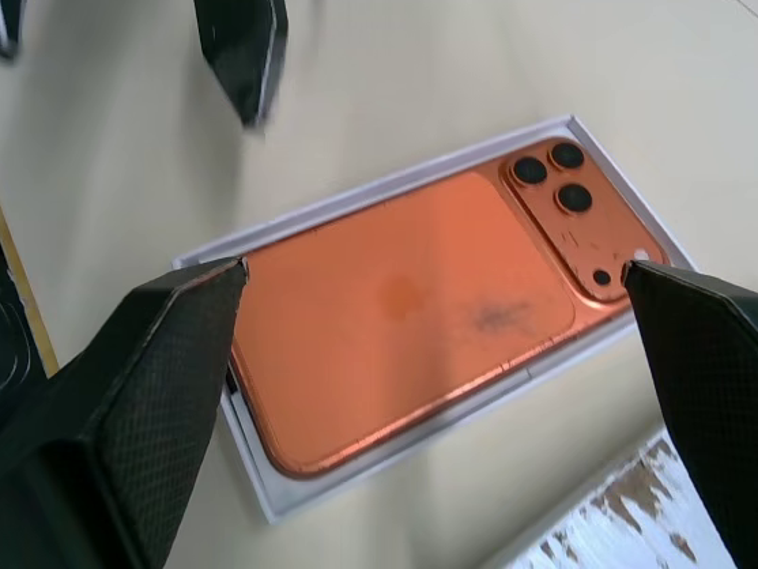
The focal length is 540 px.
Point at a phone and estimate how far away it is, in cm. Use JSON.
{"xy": [383, 313], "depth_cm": 19.7}
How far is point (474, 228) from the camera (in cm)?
22.0
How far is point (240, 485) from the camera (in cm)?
16.9
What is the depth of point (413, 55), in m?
0.28
